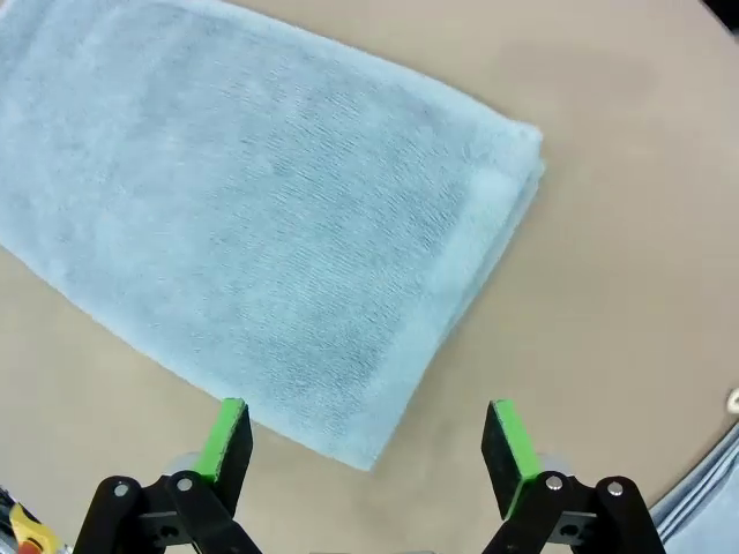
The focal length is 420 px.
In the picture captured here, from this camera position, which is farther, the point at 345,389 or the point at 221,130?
the point at 345,389

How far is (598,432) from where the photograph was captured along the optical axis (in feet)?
0.634

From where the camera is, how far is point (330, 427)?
19.9 cm

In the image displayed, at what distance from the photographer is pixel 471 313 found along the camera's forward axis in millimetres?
183

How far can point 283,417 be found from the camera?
19.9cm

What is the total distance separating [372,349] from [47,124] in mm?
222

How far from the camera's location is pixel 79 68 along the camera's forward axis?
167 millimetres

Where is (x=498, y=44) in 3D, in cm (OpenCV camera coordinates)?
(5.6, -10.7, 15.8)

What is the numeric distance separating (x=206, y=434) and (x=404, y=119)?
7.39 inches

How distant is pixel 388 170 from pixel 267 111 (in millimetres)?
60

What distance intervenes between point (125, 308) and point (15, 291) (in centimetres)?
9.9

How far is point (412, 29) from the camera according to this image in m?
0.159

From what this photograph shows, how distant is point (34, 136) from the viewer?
0.176 meters

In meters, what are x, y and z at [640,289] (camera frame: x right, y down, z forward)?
(0.132, 0.002, 0.176)

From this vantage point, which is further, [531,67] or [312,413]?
[312,413]

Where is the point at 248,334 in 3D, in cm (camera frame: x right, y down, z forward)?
(-5.8, 2.3, 19.1)

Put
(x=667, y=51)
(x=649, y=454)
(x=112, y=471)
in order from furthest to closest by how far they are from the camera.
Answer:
(x=112, y=471), (x=649, y=454), (x=667, y=51)

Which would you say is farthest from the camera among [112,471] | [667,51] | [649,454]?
[112,471]

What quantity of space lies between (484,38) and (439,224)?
3.44 inches

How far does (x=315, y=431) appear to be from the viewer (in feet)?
0.656

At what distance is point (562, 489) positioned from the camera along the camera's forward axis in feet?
0.301

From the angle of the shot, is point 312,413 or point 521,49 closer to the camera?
point 521,49

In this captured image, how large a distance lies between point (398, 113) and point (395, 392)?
126 millimetres
